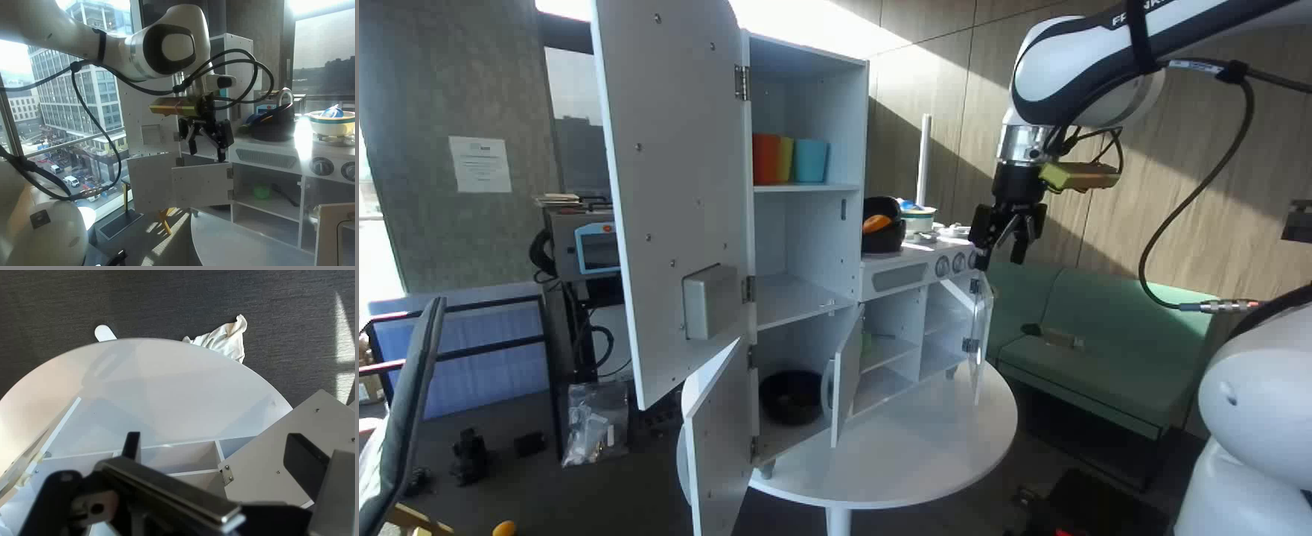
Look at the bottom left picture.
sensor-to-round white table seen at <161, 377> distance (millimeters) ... 646
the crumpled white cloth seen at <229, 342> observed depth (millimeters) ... 1365
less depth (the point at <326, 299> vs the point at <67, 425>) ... point at <67, 425>
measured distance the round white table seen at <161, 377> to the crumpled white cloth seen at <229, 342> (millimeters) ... 814
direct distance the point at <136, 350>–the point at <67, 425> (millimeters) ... 281
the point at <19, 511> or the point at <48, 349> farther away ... point at <48, 349>
